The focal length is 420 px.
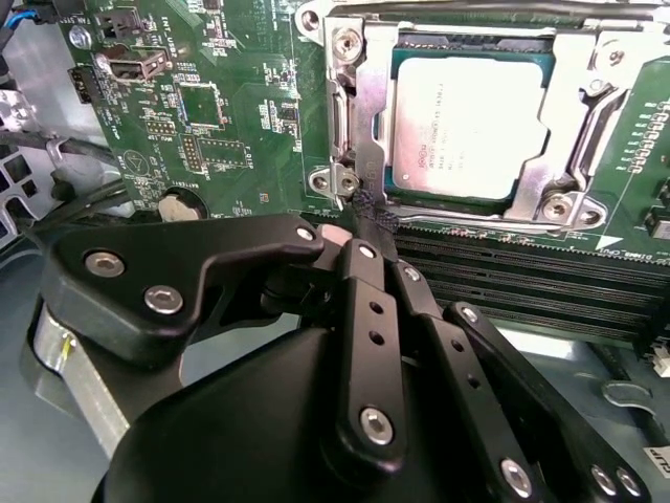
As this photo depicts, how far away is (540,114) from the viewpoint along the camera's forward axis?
11.6 cm

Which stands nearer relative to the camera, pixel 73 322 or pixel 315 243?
pixel 73 322

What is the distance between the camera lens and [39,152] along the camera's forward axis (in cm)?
21.4

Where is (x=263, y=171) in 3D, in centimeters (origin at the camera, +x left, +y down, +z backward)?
(2.7, -3.1, -16.3)

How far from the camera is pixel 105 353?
0.068m

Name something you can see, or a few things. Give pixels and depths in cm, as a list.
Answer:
- thin silver cpu cover (364, 115): 13.0 cm
- small flat square cpu (471, 126): 12.2 cm

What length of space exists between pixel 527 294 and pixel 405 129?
0.085 m

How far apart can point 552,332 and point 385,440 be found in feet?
0.462

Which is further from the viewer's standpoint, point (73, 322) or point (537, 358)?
point (537, 358)

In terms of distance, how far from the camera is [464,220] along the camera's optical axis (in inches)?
5.86

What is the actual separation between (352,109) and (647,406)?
15.3 centimetres

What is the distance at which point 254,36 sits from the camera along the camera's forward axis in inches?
5.13

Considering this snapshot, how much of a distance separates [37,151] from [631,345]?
0.958 feet

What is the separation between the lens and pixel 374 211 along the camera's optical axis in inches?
6.03

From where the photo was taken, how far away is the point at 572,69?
0.107m

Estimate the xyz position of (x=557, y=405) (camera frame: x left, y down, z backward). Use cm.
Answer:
(-5.1, 3.5, -9.3)

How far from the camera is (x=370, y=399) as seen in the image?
2.64 inches

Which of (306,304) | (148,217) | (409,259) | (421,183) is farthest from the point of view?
(148,217)
